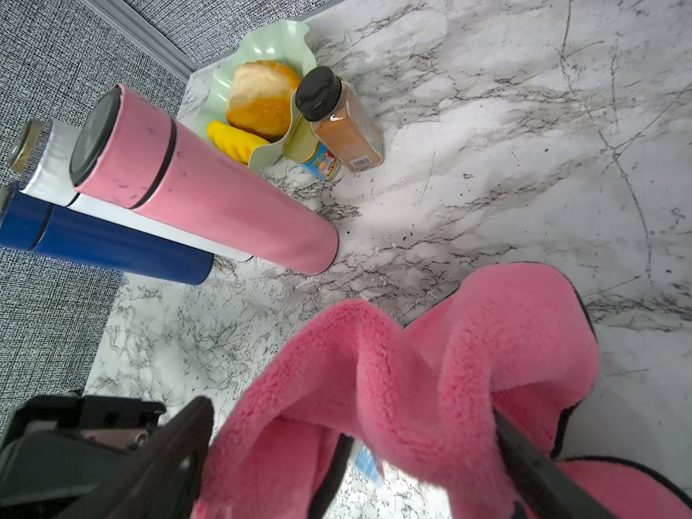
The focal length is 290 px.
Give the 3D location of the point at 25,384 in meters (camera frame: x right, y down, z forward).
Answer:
(-0.605, 0.220, 0.538)

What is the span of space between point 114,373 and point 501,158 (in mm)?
676

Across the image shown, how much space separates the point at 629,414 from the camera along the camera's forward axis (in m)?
0.189

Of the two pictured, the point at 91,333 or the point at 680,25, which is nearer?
the point at 680,25

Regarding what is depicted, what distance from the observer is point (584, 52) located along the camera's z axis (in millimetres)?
244

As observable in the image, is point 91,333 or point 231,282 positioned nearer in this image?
point 231,282

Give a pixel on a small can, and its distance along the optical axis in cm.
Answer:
[317,158], 32.3 cm

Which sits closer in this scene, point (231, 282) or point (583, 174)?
point (583, 174)

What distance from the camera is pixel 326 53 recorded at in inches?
16.79

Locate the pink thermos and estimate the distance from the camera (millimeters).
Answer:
(213, 201), 203 millimeters

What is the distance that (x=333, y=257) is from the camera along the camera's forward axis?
12.74 inches

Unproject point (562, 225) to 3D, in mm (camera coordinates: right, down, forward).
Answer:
(165, -24, 225)

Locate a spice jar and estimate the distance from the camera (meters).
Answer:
(339, 120), 0.259 meters

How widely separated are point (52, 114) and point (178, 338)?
0.472 metres

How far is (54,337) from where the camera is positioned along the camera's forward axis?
0.564 metres

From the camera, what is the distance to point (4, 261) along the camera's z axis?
1.626 ft

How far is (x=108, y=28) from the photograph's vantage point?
0.563 metres

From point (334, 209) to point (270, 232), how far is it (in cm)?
11.4

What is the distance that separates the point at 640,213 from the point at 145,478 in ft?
0.962

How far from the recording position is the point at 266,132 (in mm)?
395

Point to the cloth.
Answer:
(428, 358)
